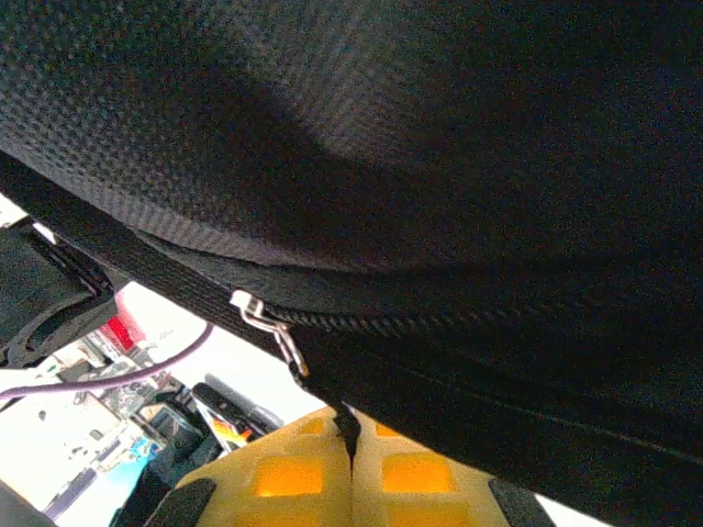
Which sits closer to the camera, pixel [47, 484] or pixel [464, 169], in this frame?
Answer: pixel [464, 169]
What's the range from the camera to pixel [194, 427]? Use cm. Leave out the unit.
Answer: 272.6
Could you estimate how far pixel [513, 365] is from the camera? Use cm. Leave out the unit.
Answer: 8.6
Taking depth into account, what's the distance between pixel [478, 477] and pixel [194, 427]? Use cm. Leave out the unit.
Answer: 301.3
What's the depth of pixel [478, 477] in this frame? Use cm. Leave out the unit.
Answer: 6.4
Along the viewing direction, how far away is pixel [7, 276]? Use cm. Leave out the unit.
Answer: 26.9
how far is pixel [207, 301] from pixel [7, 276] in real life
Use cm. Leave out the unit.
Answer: 25.3
